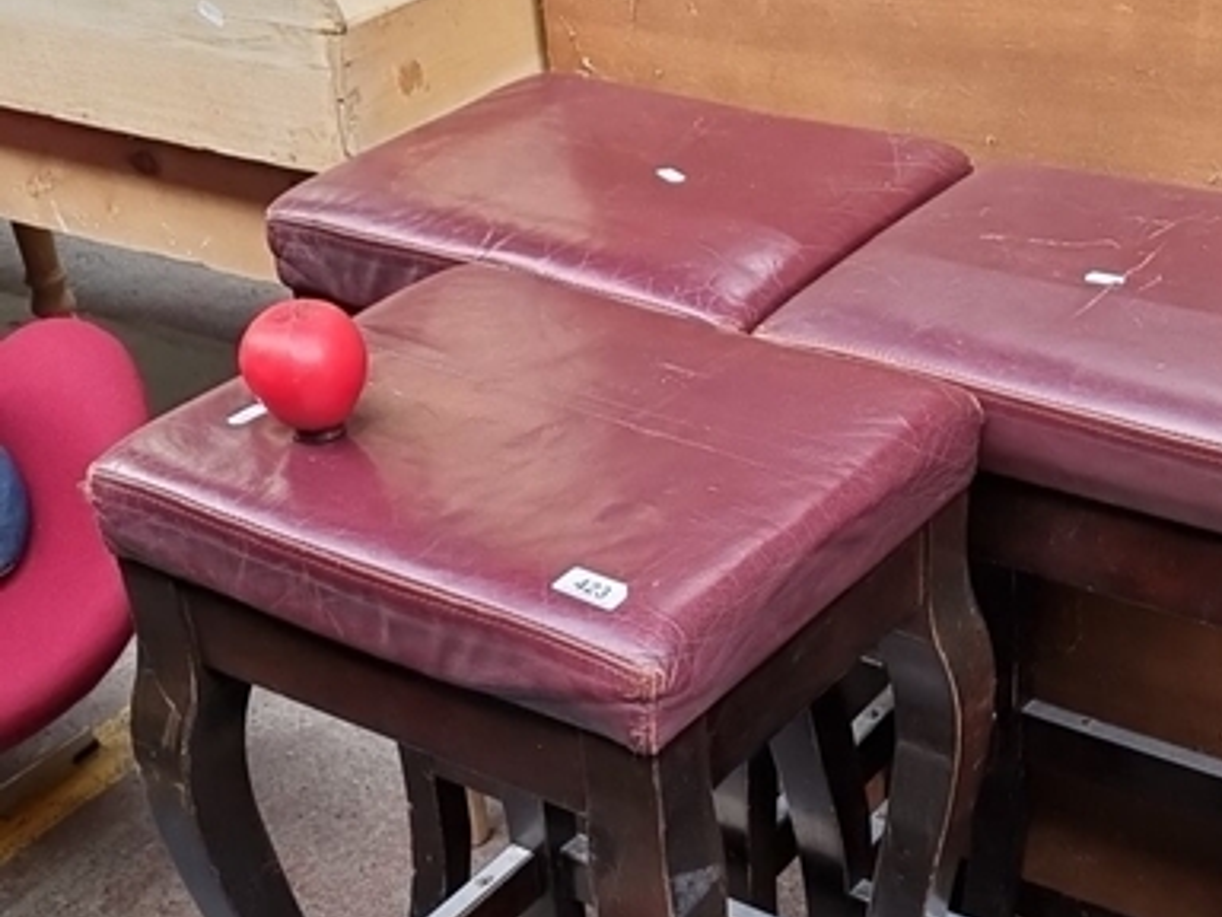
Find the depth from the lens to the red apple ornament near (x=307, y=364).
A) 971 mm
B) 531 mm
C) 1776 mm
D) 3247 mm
C)
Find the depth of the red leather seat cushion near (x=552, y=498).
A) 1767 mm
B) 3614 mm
A)
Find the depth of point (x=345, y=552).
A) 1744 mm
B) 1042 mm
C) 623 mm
A)
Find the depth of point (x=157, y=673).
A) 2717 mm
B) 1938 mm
B)
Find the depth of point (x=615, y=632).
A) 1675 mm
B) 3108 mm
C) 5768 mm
A)
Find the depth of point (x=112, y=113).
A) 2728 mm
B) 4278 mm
A)
